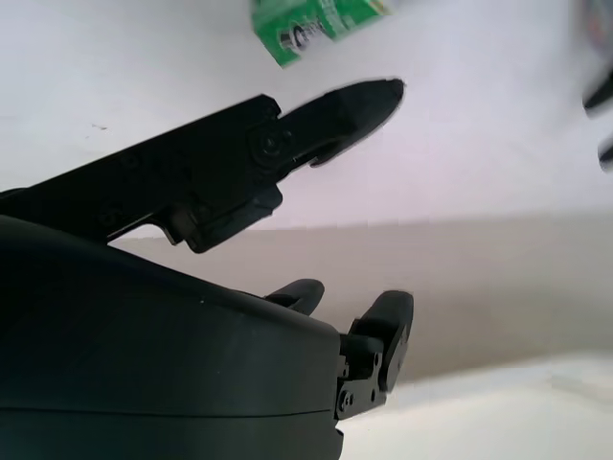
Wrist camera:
(1) Work out how far the green box at x=316, y=21 is from pixel x=427, y=79.
A. 15 inches
B. 5 inches
C. 9 inches
Solution: B.
(2) depth from camera for the green box at x=316, y=21
A. 1 inch
B. 9 inches
C. 2 inches
D. 5 inches
Solution: B.
(3) Which has the lower depth value, pixel x=51, y=30 or pixel x=447, y=43?
A. pixel x=447, y=43
B. pixel x=51, y=30
Solution: B.
(4) Could you estimate how far pixel x=448, y=134 is from the camera?
A. 12 inches
B. 17 inches
Solution: B.
(5) What's the camera depth reading for pixel x=398, y=25?
A. 5 inches
B. 7 inches
C. 11 inches
Solution: C.
(6) the depth at pixel x=427, y=79?
A. 13 inches
B. 7 inches
C. 4 inches
Solution: A.
(7) What is the depth value of pixel x=464, y=99?
A. 9 inches
B. 23 inches
C. 14 inches
D. 37 inches
Solution: C.
(8) 8 inches: is pixel x=557, y=112 farther than that from the camera?
A. Yes
B. No
Solution: A.
